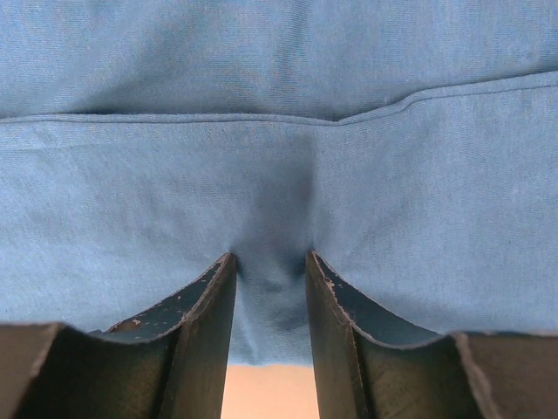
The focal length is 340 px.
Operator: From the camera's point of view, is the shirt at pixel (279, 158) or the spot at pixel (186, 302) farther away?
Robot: shirt at pixel (279, 158)
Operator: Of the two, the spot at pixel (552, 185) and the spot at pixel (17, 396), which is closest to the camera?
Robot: spot at pixel (17, 396)
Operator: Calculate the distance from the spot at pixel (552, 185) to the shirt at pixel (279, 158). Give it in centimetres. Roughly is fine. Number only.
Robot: 11
